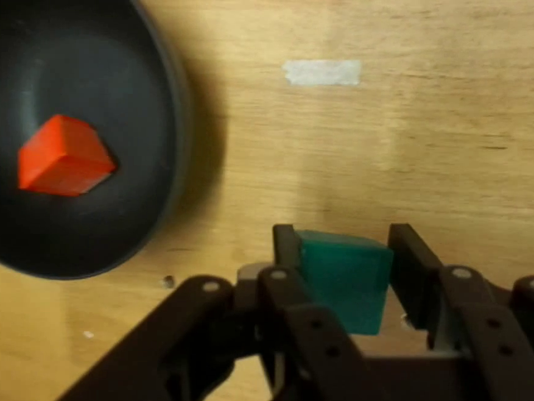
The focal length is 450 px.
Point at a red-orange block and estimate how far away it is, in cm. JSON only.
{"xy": [65, 163], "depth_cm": 24.9}
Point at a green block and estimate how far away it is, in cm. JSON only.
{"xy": [344, 261], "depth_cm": 15.5}
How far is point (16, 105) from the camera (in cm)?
28.0
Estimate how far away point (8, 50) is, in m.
0.264
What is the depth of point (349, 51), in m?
0.237
